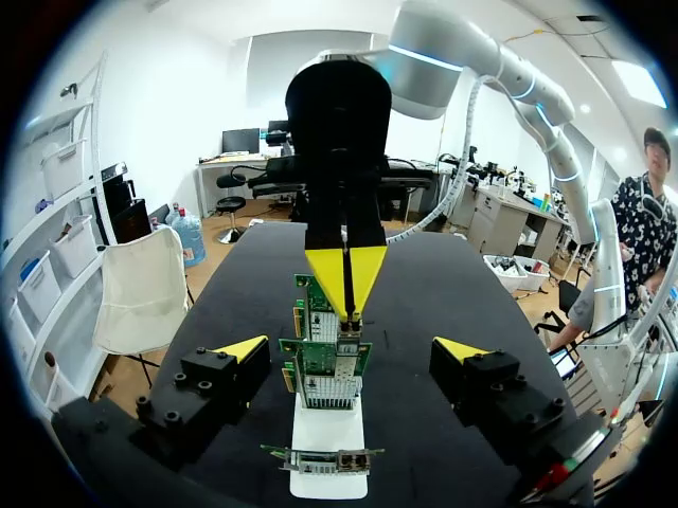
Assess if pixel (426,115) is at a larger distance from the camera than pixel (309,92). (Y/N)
Y
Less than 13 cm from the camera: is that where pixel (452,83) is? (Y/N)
N
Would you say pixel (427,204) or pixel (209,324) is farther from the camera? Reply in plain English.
Out of pixel (427,204) and pixel (209,324), the one further from the camera is pixel (427,204).
